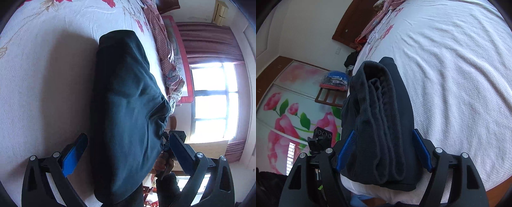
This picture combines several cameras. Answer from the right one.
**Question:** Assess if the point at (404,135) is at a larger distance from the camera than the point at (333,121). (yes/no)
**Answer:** no

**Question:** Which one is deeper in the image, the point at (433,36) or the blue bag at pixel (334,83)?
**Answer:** the blue bag at pixel (334,83)

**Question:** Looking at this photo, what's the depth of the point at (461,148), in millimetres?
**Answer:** 66 mm

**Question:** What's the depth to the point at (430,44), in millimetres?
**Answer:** 132 mm

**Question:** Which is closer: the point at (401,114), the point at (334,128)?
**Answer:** the point at (401,114)

